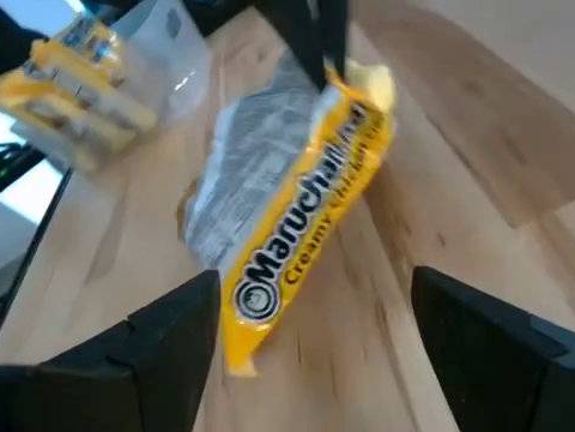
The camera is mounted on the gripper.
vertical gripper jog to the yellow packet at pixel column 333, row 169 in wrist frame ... Up 1 inch.
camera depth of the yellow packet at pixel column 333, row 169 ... 5 inches.
